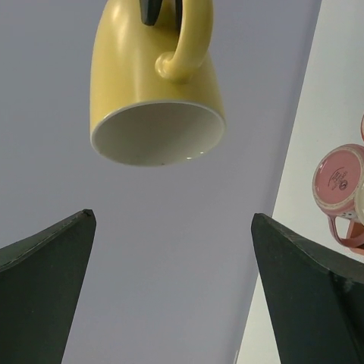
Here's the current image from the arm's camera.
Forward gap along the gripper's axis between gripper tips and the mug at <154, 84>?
4.6 centimetres

